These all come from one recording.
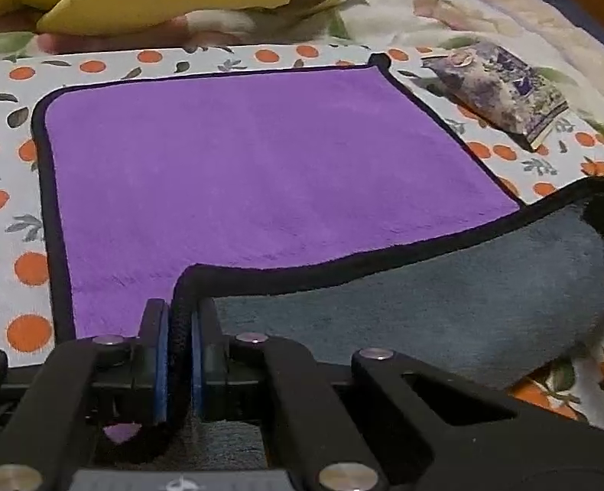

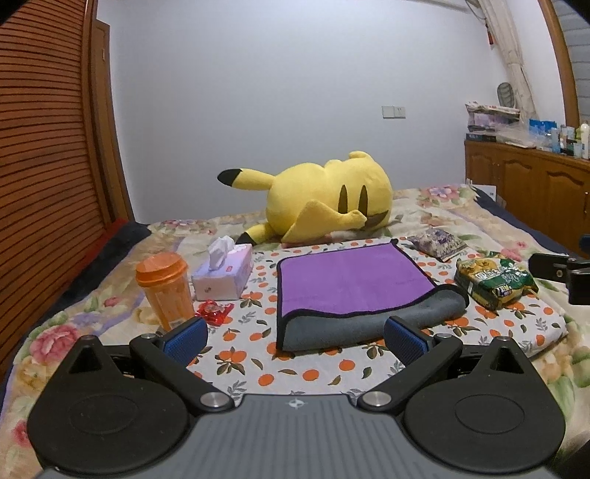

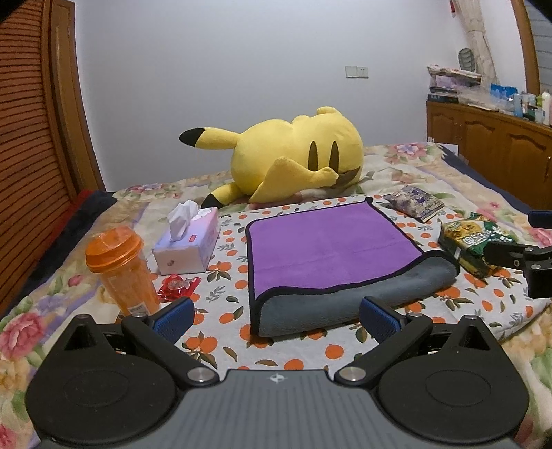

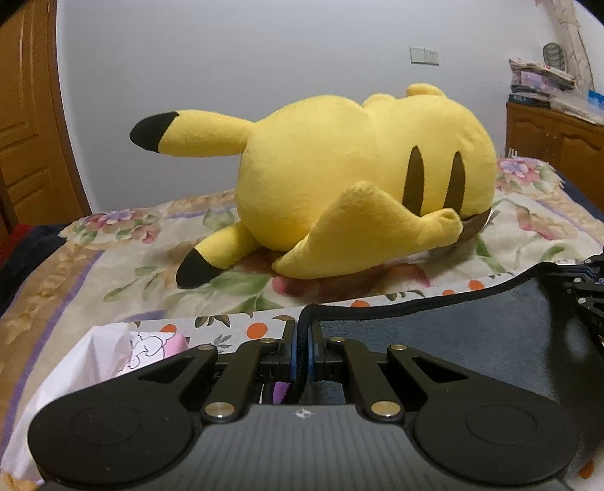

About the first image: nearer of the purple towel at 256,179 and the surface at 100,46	The purple towel at 256,179
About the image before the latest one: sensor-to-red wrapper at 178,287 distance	15 in
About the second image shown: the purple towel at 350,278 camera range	21 in
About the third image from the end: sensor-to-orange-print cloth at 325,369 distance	13 in
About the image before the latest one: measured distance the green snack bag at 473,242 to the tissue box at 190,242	19 in
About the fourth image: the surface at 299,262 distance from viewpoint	12 in
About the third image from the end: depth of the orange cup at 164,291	14 in
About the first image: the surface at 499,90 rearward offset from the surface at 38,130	5 in
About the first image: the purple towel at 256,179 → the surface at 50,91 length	7 in
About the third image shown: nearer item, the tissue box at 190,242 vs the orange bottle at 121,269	The orange bottle
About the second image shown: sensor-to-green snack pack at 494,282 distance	15 in
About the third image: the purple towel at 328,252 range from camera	17 in
